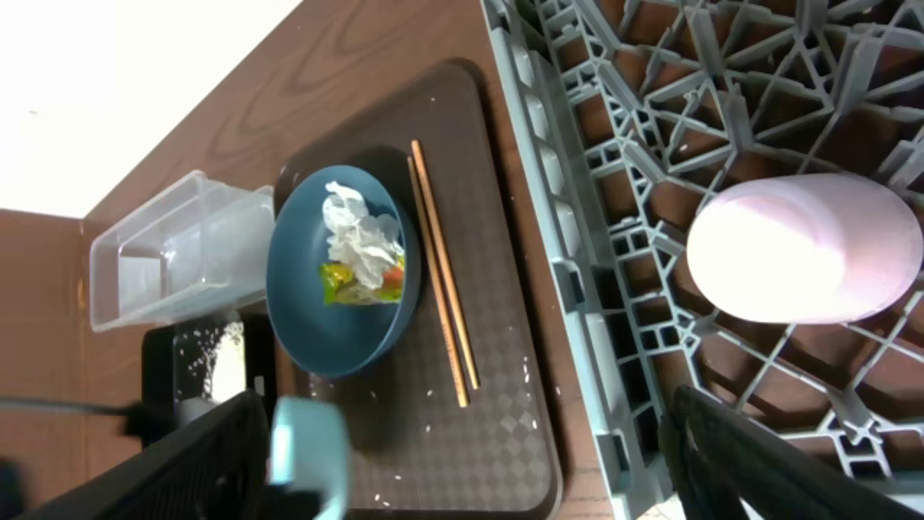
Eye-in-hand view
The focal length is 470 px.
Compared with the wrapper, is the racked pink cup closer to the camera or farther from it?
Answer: closer
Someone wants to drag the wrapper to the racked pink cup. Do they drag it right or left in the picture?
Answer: right
